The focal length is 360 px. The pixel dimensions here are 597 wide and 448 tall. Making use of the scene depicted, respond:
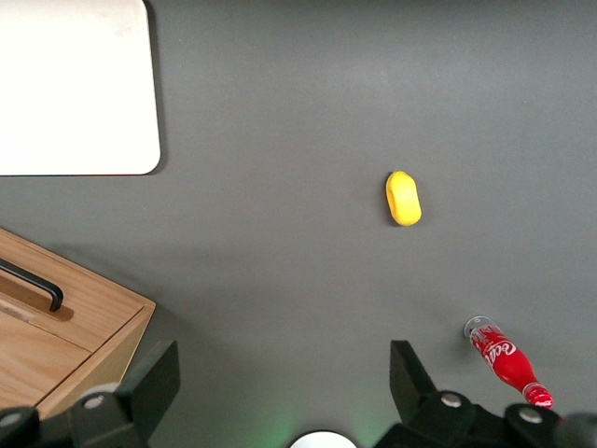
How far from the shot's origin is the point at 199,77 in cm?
54.1

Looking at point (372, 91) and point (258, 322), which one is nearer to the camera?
point (372, 91)

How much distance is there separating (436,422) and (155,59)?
59.5 cm

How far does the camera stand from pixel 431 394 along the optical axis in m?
0.101

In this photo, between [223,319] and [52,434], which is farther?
[223,319]

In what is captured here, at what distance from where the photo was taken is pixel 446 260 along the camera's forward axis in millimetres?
604

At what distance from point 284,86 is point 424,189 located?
0.900 ft

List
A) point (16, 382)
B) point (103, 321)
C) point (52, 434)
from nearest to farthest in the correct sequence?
1. point (52, 434)
2. point (16, 382)
3. point (103, 321)

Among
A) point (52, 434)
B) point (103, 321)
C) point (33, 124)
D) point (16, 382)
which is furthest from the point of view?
point (33, 124)

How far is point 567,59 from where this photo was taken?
53.6 cm

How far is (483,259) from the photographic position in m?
0.604

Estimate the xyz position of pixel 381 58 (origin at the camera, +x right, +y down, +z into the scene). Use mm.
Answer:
(117, -249, 536)

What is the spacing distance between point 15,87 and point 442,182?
677mm

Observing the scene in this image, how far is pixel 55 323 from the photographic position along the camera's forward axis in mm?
471

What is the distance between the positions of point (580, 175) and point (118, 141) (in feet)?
2.421

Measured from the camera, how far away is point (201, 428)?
67.3 centimetres

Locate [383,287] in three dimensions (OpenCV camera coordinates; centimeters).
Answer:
(13.8, 10.8, 61.4)

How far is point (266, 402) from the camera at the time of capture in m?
0.662

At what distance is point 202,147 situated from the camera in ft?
1.846

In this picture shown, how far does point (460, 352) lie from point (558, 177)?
1.110 feet

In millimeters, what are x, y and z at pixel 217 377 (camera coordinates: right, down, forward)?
(-154, 278, 649)

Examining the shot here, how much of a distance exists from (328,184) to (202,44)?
28.2cm
